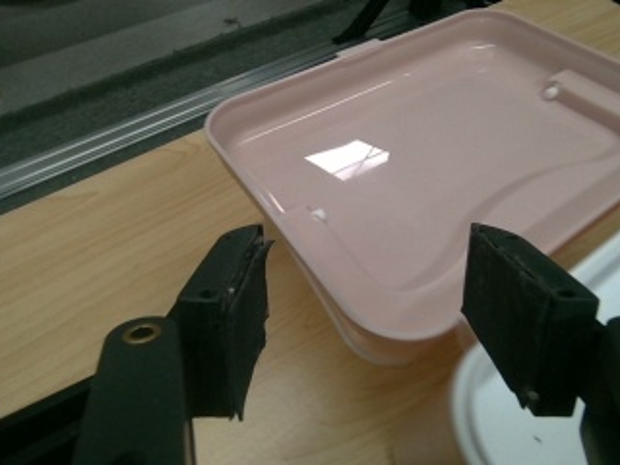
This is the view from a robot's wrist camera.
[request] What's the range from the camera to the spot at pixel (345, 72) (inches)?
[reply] 9.5in
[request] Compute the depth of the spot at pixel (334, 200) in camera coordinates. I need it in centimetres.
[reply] 19.9cm
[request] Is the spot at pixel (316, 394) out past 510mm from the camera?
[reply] no
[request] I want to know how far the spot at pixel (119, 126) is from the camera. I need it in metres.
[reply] 1.119m
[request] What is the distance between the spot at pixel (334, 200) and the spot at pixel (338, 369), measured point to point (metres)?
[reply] 0.106m
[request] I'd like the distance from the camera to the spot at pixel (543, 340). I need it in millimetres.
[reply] 70mm
